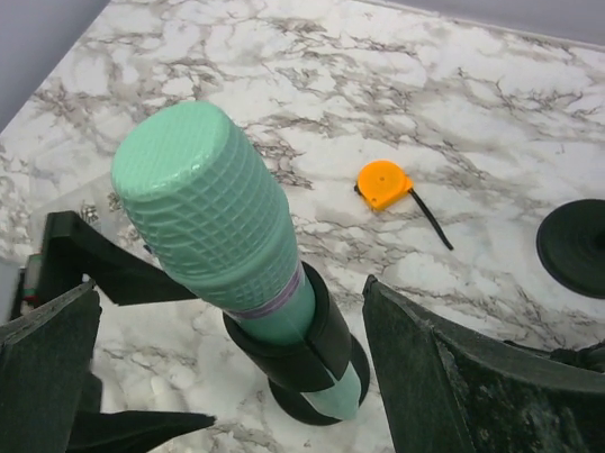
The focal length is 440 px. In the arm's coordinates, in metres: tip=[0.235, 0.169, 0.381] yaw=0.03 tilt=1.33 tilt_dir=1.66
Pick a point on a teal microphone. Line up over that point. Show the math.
Teal microphone: pixel (201, 197)
Going straight down, the gripper lands at: (230, 291)
Gap right in the picture ≈ 0.007 m, ignoring height (the point only appears left of the landing spot because of the viewpoint)
Gap up in the picture ≈ 0.008 m
Picture right, in the arm's axes = (cos(yaw), sin(yaw)) = (cos(0.03), sin(0.03)) = (1.000, 0.030)
Picture up, in the arm's axes = (-sin(yaw), cos(yaw)) = (-0.030, 1.000)
Move = gap right × picture right + gap up × picture up = 0.007 × (1.000, 0.030) + 0.008 × (-0.030, 1.000) = (0.007, 0.008) m
New position = tip + move = (0.235, 0.169) + (0.007, 0.008) = (0.242, 0.177) m
Distance to move = √(0.007² + 0.008²) = 0.011 m
Lined up to begin with (within 0.02 m)? 0.011 < 0.02, so yes
